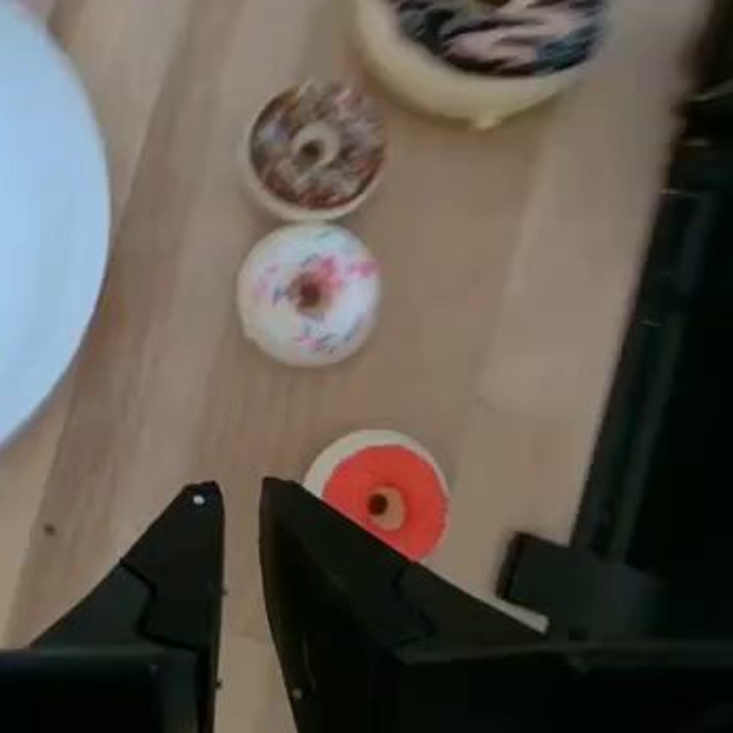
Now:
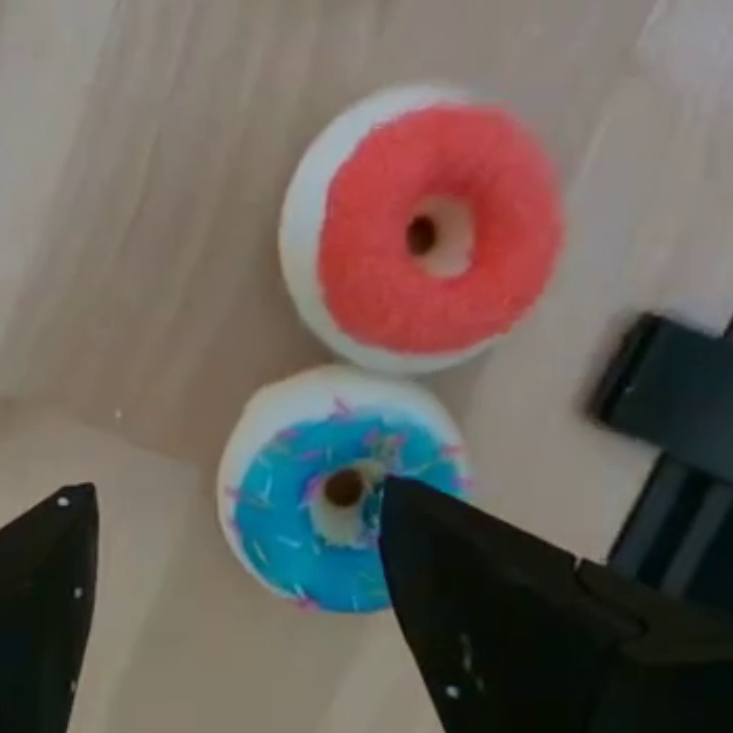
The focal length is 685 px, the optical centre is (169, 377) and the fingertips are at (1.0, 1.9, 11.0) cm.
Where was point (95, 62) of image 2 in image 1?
[196, 422]
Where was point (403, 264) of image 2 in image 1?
[368, 522]
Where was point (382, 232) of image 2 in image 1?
[355, 505]
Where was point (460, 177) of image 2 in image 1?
[390, 478]
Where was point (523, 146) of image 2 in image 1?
[419, 461]
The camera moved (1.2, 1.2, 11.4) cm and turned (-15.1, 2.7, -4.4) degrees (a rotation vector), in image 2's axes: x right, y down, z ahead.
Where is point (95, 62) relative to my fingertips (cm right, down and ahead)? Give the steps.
In image 1: (196, 422)
Lens distortion: small
Corrected for the turn = (196, 422) rotated by (15.1, -2.7, 4.4) degrees = (167, 241)
Parallax in y = 241 − 62 = 179 px
Pixels from centre = 241 − 377 = -136 px
Depth = (focal length × move down − pixels from centre × move ahead) / parallax = (685 × 1.2 − (-136) × 11.4) / 179 = (822 − (-1550.4)) / 179 = 2372.4 / 179 = 13.3 cm
Right of the camera = (x − centre x) × depth / focal length = (95 − 169) × 13.3 / 685 = -1.4 cm
Down from the camera = (y − centre y) × depth / focal length = (62 − 377) × 13.3 / 685 = -6.1 cm
Offset = (right, down, depth) − fingertips = (-1.4, -6.1, 13.3) − (1.0, 1.9, 11.0) = (-2.4, -8.0, 2.3) cm
Would closing now pinch that exact spot? no
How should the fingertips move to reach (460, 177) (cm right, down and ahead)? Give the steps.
In image 1: (390, 478)
Lens distortion: small
Corrected for the turn = (390, 478) rotated by (15.1, -2.7, 4.4) degrees = (352, 312)
Parallax in y = 312 − 177 = 135 px
Pixels from centre = 312 − 377 = -65 px
Depth = (focal length × move down − pixels from centre × move ahead) / parallax = (685 × 1.2 − (-65) × 11.4) / 135 = (822 − (-741)) / 135 = 1563 / 135 = 11.6 cm
Right of the camera = (x − centre x) × depth / focal length = (460 − 169) × 11.6 / 685 = 4.9 cm
Down from the camera = (y − centre y) × depth / focal length = (177 − 377) × 11.6 / 685 = -3.4 cm
Offset = (right, down, depth) − fingertips = (4.9, -3.4, 11.6) − (1.0, 1.9, 11.0) = (3.9, -5.3, 0.6) cm
Would closing now pinch that exact spot? no
